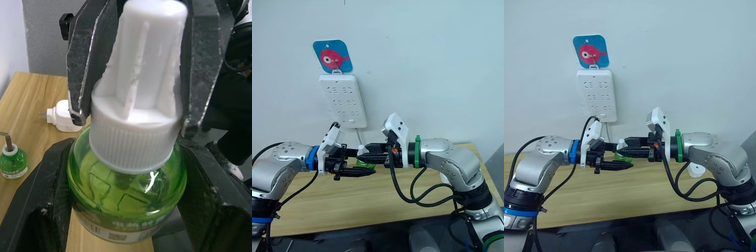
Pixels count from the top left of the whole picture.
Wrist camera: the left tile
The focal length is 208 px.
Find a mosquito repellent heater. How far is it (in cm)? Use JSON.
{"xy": [65, 115], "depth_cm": 37.5}
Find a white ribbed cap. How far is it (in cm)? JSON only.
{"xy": [138, 100], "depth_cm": 5.4}
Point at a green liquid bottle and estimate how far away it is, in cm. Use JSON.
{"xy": [125, 189], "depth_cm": 6.4}
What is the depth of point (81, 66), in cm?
6.0
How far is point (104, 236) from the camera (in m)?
0.07
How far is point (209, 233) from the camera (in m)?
0.06
